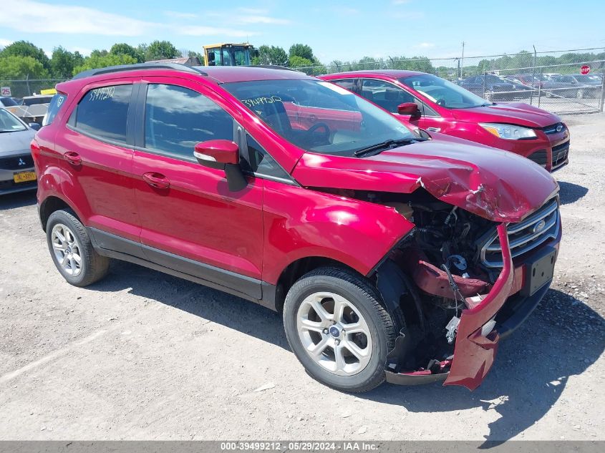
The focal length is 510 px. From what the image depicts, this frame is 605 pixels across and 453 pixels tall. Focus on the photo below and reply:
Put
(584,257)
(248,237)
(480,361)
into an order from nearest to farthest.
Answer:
(480,361)
(248,237)
(584,257)

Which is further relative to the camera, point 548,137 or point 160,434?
point 548,137

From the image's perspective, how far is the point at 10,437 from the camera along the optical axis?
9.62 ft

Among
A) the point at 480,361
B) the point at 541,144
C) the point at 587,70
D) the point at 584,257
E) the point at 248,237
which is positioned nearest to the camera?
the point at 480,361

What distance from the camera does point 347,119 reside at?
3.97 m

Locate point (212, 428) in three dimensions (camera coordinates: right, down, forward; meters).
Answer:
(-0.52, 1.16, 2.94)

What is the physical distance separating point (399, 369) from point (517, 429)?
70cm

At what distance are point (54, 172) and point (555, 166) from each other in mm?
6240

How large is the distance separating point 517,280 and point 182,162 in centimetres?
237

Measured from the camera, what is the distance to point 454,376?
2732 millimetres

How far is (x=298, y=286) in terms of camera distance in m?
3.19

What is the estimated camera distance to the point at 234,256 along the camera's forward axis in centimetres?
354

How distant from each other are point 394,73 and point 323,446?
629cm

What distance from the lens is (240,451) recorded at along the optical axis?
109 inches

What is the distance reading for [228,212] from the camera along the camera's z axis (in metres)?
3.47

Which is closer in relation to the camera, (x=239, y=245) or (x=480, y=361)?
(x=480, y=361)

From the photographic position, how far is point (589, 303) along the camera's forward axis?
4.11 metres

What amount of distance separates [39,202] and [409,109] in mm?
3811

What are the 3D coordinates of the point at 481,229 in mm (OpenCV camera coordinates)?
(1083, 17, 3107)

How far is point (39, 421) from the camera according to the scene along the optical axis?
3062 millimetres

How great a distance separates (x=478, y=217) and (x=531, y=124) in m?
4.43

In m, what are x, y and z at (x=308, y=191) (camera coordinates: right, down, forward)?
(0.04, -0.22, 3.16)

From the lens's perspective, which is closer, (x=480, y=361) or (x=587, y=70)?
(x=480, y=361)
